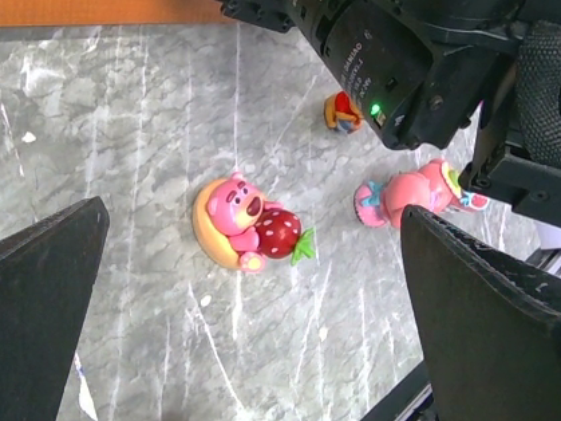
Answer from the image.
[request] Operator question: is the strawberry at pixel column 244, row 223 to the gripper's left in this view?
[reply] Yep.
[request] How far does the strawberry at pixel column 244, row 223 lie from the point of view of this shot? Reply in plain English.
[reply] I'd estimate 31.8cm.
